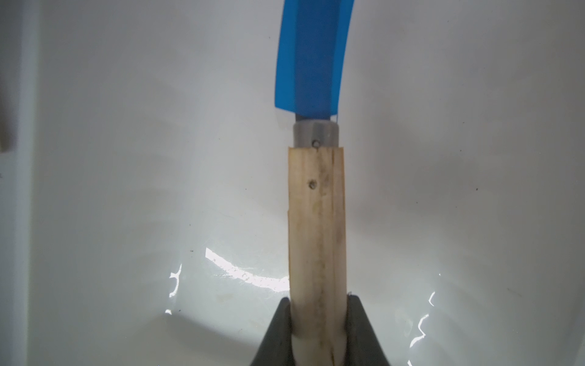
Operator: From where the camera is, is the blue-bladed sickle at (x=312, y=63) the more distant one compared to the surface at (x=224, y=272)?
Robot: No.
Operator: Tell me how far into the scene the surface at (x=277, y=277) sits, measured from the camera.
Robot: 0.159 m.
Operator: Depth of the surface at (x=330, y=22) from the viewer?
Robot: 0.070 m.
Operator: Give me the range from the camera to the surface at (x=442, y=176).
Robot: 0.153 m.
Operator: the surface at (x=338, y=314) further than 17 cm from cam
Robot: No.
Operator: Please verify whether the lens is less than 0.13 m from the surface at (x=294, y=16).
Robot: Yes.
